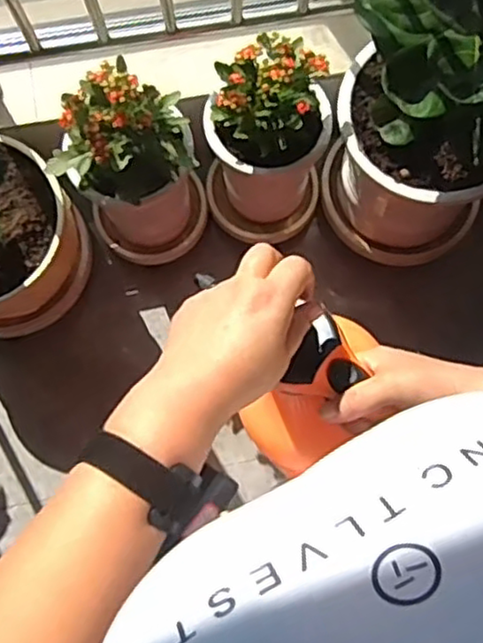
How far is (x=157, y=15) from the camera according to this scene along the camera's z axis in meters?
1.224

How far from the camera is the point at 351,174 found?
1.326 m

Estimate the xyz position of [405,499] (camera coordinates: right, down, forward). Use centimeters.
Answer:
(6.2, 6.6, 25.8)

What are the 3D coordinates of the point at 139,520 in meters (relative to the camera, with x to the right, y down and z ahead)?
(-0.054, 0.105, 0.372)

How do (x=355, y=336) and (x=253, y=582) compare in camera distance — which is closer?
(x=253, y=582)

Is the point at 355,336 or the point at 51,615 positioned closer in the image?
the point at 51,615

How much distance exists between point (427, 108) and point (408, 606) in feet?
2.766

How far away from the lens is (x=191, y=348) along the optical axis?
427 mm

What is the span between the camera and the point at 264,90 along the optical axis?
1.041m

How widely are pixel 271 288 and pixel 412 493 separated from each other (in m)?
0.206

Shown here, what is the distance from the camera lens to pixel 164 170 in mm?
1140

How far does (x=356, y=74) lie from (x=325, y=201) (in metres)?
0.348

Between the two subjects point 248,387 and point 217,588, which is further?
point 248,387

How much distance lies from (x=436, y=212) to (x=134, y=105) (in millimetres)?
657

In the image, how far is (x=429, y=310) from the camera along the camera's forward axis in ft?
4.967

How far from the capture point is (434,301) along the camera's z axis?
4.949 feet

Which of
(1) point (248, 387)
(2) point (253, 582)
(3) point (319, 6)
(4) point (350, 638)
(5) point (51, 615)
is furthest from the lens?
(3) point (319, 6)

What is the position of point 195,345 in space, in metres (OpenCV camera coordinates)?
(-0.028, 0.014, 0.427)

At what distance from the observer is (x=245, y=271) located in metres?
0.453

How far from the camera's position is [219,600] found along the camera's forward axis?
251 mm

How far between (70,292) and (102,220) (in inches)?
6.67

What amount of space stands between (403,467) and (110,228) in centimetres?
123.4

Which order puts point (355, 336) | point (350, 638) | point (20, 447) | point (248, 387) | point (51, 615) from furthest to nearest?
1. point (20, 447)
2. point (355, 336)
3. point (248, 387)
4. point (51, 615)
5. point (350, 638)
